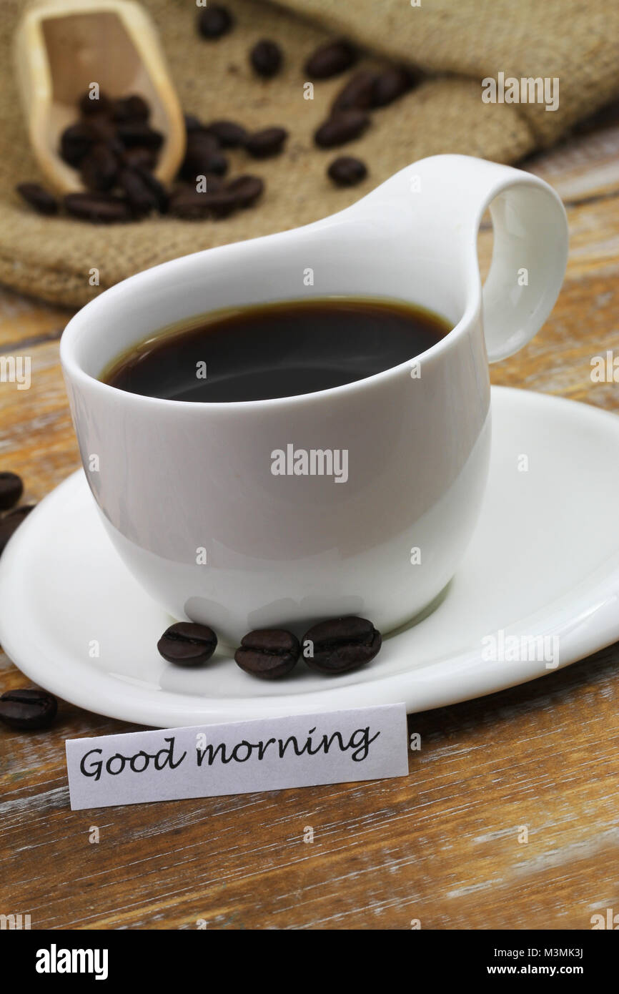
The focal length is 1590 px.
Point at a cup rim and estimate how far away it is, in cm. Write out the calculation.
Pixel: (244, 405)
Opposite edges: (60, 345), (468, 327)
Size in pixels = sqrt((468 - 60)^2 + (345 - 327)^2) = 408 px
True size: about 6.0 cm
Depth = focal length * true size / size in pixels = 1590 * 6.0 / 408 = 23.4 cm
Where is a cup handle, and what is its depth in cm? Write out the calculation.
Pixel: (512, 237)
Opposite edges: (425, 159), (549, 312)
Size in pixels = sqrt((549 - 425)^2 + (312 - 159)^2) = 197 px
True size: about 3.3 cm
Depth = focal length * true size / size in pixels = 1590 * 3.3 / 197 = 26.6 cm
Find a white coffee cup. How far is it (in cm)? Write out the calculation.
Pixel: (371, 422)
Opposite edges: (140, 581), (550, 187)
Size in pixels = sqrt((550 - 140)^2 + (581 - 187)^2) = 569 px
True size: about 8.6 cm
Depth = focal length * true size / size in pixels = 1590 * 8.6 / 569 = 24.0 cm
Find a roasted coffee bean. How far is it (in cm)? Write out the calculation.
Pixel: (341, 644)
Opposite edges: (304, 653), (381, 636)
Size in pixels = sqrt((381 - 304)^2 + (653 - 636)^2) = 79 px
True size: about 1.2 cm
Depth = focal length * true size / size in pixels = 1590 * 1.2 / 79 = 24.2 cm
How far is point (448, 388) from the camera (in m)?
0.235
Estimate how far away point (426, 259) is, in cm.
26.1
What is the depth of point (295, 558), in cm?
23.8
